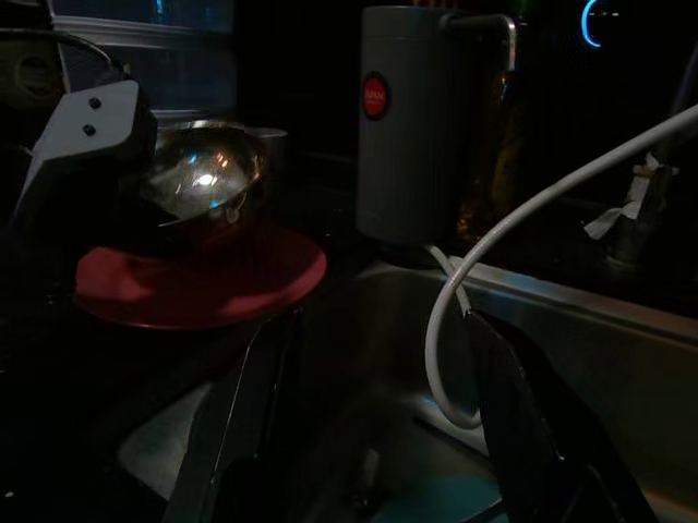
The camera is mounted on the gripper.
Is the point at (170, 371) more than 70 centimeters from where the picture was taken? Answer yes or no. No
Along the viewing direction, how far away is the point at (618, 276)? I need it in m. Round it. 0.45 meters
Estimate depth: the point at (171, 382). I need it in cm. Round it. 31 centimeters
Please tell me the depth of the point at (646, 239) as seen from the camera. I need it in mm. 428 millimeters
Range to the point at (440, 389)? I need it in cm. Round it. 38 centimeters
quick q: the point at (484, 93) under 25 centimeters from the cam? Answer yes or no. No
